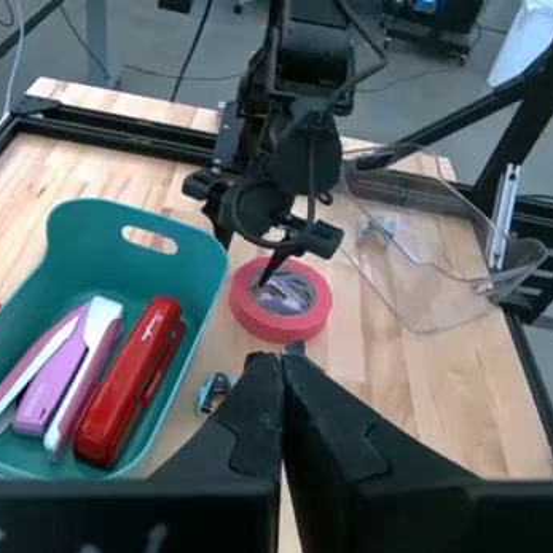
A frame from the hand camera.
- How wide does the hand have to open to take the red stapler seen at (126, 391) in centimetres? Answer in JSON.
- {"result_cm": 4.5}
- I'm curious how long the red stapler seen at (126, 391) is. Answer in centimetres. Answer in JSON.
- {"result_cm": 16.5}
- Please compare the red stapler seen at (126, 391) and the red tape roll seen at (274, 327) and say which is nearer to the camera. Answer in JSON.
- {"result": "red stapler"}
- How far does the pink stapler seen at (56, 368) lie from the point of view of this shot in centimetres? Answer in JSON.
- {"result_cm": 47.0}
